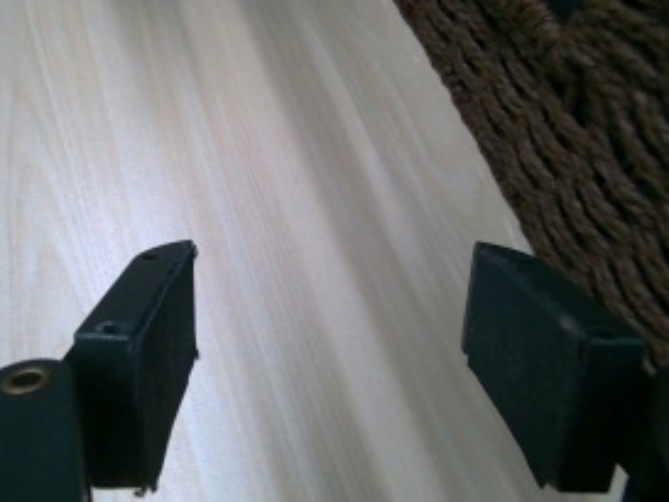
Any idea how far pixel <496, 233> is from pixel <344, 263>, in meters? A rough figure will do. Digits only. 0.06
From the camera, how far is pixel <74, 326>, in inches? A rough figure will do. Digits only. 7
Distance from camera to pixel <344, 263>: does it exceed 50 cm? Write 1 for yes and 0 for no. 0
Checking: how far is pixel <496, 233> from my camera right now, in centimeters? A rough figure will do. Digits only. 21
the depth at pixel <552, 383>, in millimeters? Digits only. 78
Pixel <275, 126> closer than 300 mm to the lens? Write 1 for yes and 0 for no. 1
